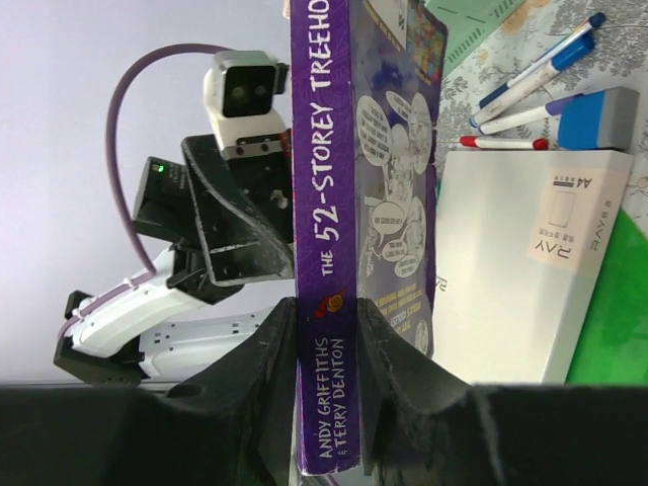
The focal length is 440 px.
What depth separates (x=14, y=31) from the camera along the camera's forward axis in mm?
698

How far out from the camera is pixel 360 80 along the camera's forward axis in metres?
0.161

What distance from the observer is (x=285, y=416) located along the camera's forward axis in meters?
0.106

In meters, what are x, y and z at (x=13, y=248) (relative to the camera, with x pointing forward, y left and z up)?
(0.765, 0.542, -0.010)

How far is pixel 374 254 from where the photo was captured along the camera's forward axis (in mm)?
182

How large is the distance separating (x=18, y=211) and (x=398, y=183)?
78.7 centimetres

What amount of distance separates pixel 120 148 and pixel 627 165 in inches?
29.78

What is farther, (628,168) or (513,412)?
(628,168)

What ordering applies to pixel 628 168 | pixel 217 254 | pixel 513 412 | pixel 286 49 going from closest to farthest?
pixel 513 412 → pixel 217 254 → pixel 628 168 → pixel 286 49

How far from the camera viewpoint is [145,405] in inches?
1.45

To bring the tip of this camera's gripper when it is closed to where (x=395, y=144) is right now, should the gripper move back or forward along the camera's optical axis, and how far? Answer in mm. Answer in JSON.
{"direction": "forward", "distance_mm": 47}

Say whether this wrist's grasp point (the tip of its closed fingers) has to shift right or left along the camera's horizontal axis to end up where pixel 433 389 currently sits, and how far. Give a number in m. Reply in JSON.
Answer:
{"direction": "right", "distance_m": 0.017}

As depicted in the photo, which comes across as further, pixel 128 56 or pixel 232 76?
pixel 128 56

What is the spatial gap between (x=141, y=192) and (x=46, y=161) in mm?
525

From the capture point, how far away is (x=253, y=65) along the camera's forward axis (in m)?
0.309

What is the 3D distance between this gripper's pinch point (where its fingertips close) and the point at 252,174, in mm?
207

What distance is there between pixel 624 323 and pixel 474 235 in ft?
0.587

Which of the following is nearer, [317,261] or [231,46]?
[317,261]

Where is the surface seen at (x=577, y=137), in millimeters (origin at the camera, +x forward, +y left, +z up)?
(340, -200, 83)

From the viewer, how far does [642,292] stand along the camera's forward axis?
298mm

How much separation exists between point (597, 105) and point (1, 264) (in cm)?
89.8

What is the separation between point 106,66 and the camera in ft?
2.450

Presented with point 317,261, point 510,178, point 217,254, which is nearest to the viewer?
point 317,261

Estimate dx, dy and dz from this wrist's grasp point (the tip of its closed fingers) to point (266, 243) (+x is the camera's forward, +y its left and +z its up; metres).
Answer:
(0.110, 0.035, 0.020)

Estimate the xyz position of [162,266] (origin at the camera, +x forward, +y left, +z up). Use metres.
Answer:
(0.464, 0.170, -0.025)

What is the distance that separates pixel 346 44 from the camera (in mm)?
137

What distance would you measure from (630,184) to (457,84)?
272 mm
